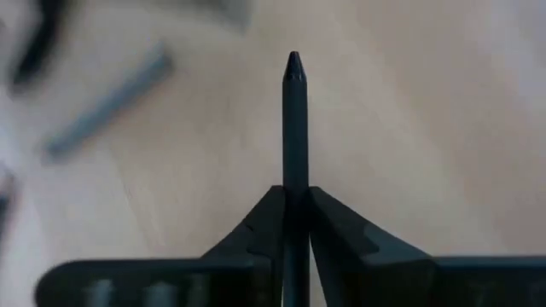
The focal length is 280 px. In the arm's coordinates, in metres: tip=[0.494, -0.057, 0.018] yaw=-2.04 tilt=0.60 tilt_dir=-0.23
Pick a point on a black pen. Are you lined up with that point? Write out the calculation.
Black pen: pixel (294, 119)
Spot straight below the gripper: (298, 199)
Offset right in the picture ≈ -0.001 m
Offset up in the picture ≈ 0.029 m
Picture right, in the arm's axes = (cos(yaw), sin(yaw)) = (cos(-2.04), sin(-2.04)) = (-0.452, -0.892)
Picture up, in the arm's axes = (-sin(yaw), cos(yaw)) = (0.892, -0.452)
Move = offset right × picture right + offset up × picture up = -0.001 × (-0.452, -0.892) + 0.029 × (0.892, -0.452) = (0.026, -0.012) m
New position = tip + move = (0.494, -0.057) + (0.026, -0.012) = (0.520, -0.069) m
Distance to move = √(0.026² + (-0.012)²) = 0.029 m
Lined up (within 0.02 m)? 0.029 ≥ 0.02, so no
